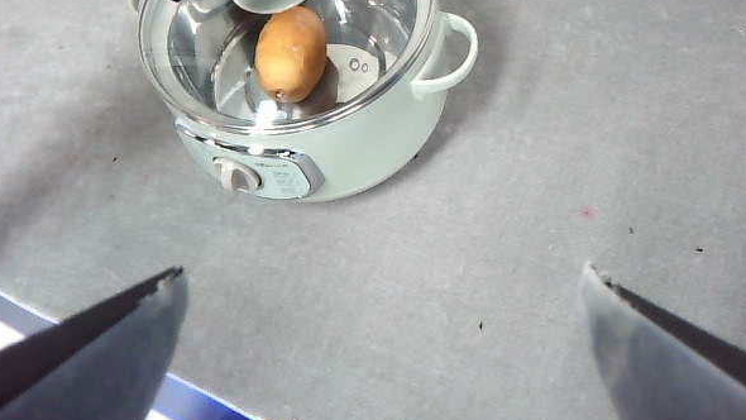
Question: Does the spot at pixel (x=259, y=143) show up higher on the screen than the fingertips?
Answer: Yes.

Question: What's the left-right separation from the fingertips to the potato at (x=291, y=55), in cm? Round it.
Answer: My estimate is 8 centimeters to the left.

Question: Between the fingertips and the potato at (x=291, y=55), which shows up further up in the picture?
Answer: In the picture, the potato at (x=291, y=55) appears further up.

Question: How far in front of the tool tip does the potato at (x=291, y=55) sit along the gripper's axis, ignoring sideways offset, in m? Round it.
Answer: The potato at (x=291, y=55) is 0.35 meters ahead.

